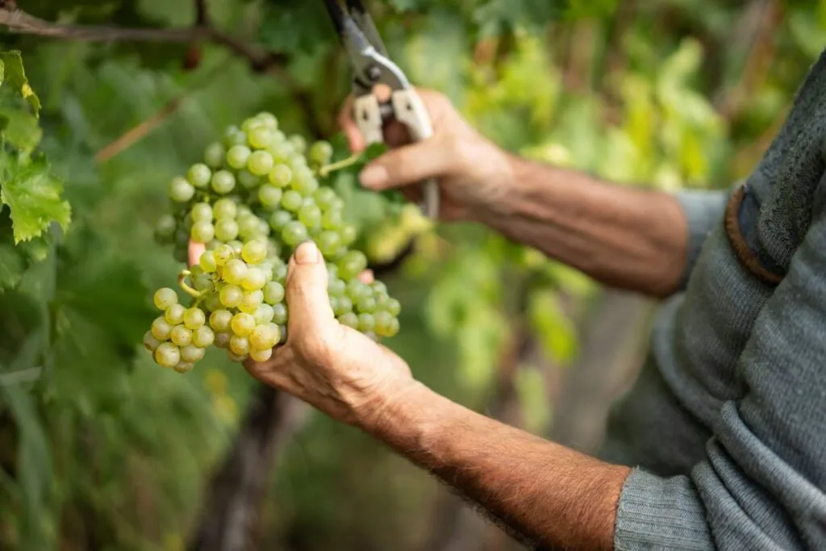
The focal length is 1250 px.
What's the depth to the bunch of green grapes in inches? Answer: around 31.9 inches
